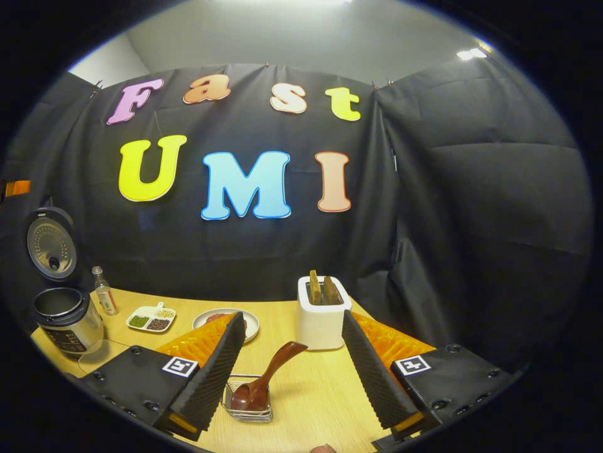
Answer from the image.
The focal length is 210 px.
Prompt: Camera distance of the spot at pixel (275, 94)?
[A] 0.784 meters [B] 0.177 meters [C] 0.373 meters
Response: [A] 0.784 meters

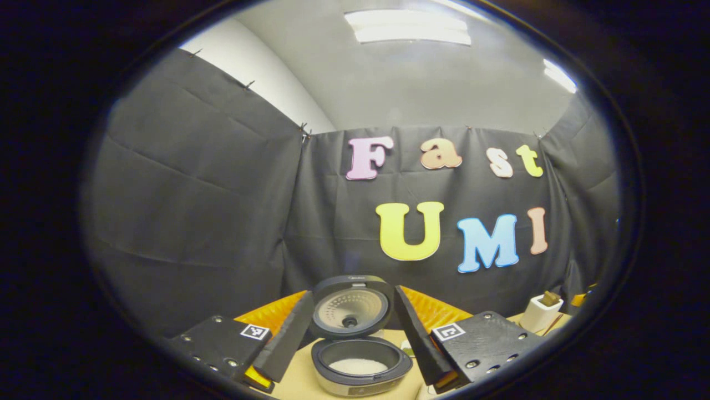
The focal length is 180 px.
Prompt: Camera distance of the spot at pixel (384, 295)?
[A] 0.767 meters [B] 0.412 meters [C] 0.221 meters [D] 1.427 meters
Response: [B] 0.412 meters

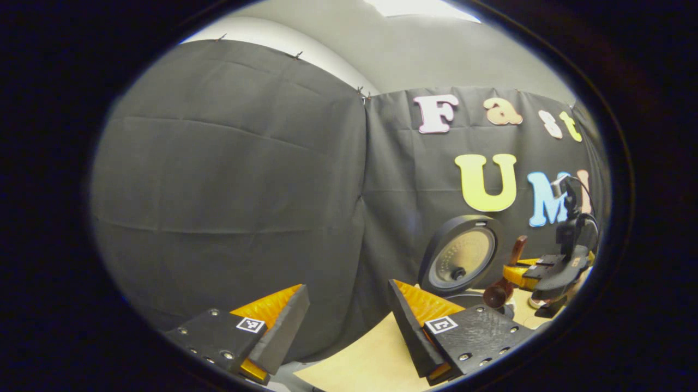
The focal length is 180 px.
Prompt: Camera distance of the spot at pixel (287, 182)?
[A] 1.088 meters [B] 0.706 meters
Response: [B] 0.706 meters

